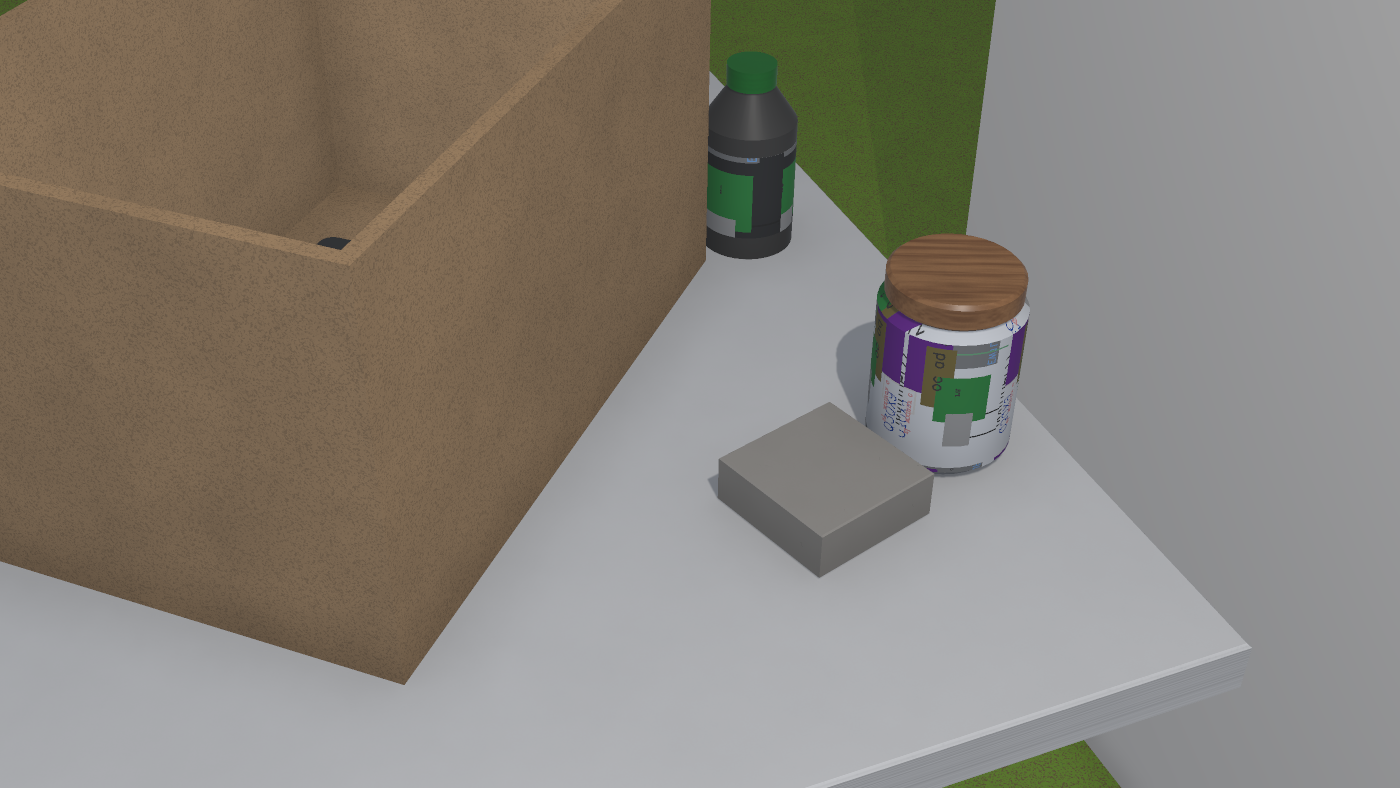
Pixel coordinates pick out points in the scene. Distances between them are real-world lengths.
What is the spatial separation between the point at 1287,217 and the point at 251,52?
67.4 cm

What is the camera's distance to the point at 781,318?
978 millimetres

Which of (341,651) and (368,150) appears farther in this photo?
(368,150)

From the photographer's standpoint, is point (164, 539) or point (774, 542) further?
point (774, 542)

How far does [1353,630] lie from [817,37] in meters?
1.774

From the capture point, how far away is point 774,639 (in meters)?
0.768

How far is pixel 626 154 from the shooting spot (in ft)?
2.804

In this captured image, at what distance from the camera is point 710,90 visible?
1.212 metres

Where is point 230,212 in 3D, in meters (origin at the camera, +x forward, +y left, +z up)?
(0.977, 0.275, 0.106)

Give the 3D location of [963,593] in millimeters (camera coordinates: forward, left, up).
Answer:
(794, -125, -95)

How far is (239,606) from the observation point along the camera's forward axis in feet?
2.470

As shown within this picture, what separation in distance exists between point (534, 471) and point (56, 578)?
0.232 metres

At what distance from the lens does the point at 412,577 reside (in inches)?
28.50

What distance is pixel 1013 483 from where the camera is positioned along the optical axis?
860 mm

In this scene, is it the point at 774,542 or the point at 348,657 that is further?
the point at 774,542

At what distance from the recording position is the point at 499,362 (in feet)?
2.495

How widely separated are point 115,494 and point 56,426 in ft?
0.128
